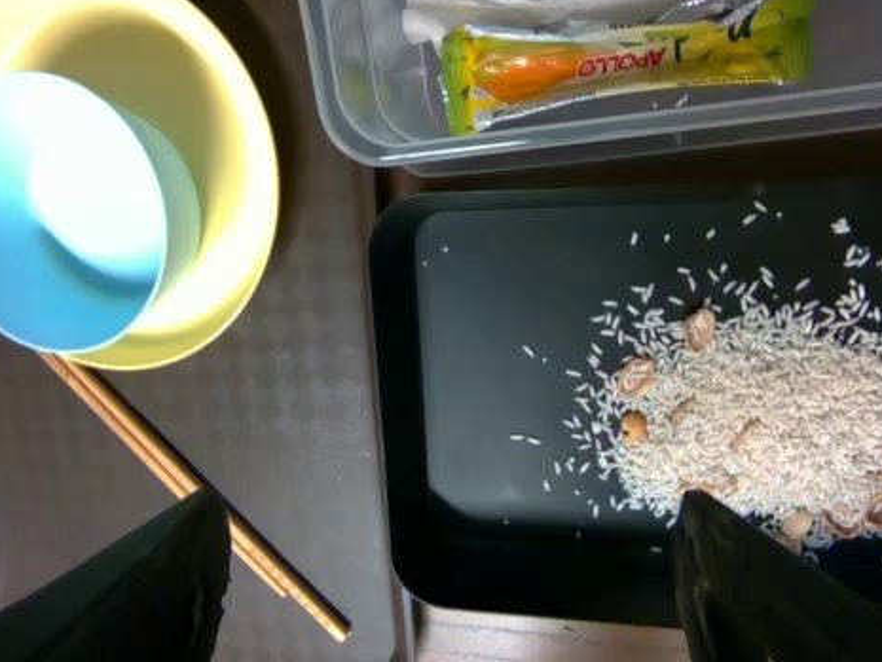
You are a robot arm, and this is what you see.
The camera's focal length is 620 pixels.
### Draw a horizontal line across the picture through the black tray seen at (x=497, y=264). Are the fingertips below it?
yes

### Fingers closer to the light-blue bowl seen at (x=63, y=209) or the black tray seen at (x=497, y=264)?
black tray

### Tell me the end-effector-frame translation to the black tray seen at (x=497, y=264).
right: 0.9 inches, down: 0.9 inches, forward: 7.6 inches

